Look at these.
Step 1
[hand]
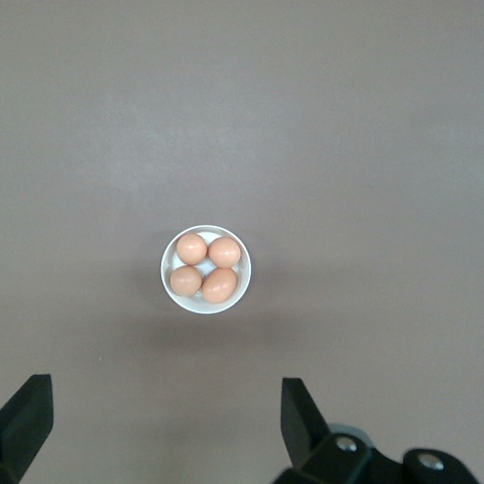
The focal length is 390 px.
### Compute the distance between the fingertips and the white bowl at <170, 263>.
37.6 centimeters

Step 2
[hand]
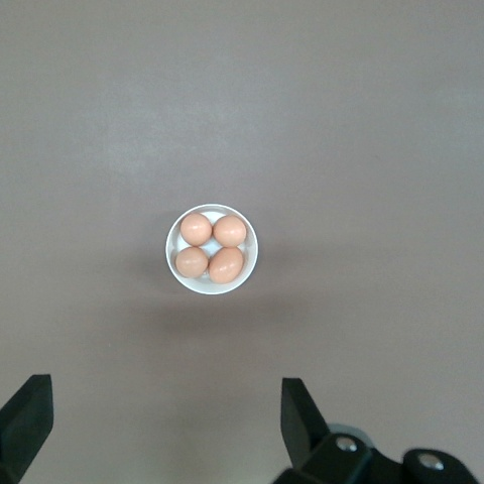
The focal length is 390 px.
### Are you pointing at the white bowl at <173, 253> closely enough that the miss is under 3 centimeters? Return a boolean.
true

